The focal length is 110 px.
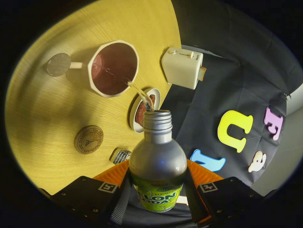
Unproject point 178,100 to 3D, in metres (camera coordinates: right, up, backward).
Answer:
(0.186, 0.107, -0.716)

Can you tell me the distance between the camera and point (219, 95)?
0.653m

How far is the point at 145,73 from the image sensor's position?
1.165 ft

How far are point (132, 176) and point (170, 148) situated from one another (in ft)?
0.191

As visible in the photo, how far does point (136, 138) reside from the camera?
48.3 cm

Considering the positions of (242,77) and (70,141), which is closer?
(70,141)

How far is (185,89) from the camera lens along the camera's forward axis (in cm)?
71.9

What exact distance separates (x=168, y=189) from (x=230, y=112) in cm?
76.9

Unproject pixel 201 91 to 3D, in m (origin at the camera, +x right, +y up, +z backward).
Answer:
(0.362, 0.195, -0.690)

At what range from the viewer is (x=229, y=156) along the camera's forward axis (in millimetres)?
547

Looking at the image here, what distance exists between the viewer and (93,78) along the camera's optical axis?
6.30 inches

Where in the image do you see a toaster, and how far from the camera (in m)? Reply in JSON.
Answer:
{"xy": [182, 67], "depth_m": 0.370}

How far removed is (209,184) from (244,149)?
0.835 metres

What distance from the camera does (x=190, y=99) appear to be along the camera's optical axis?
697mm

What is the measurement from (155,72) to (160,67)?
4.3 centimetres

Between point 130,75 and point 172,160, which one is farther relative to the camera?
point 130,75

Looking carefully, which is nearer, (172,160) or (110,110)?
(172,160)

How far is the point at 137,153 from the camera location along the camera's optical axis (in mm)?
98
